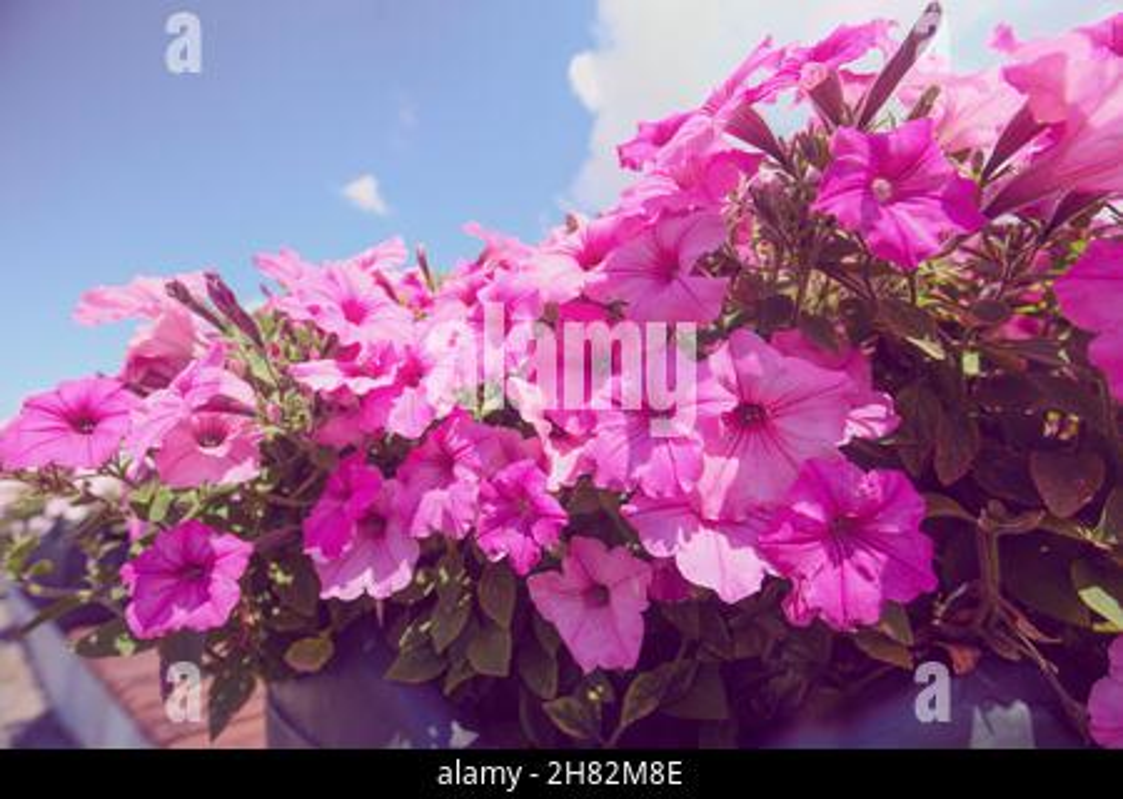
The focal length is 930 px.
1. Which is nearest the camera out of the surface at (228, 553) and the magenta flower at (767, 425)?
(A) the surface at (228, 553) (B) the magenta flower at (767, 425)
B
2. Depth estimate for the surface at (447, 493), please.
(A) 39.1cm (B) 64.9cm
A
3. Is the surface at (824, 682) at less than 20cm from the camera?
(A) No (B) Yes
A
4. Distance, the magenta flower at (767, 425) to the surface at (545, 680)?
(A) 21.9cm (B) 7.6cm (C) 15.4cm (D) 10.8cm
C
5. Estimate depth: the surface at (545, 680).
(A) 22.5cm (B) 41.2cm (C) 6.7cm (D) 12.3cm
B
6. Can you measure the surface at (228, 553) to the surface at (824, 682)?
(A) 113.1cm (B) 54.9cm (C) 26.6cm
C
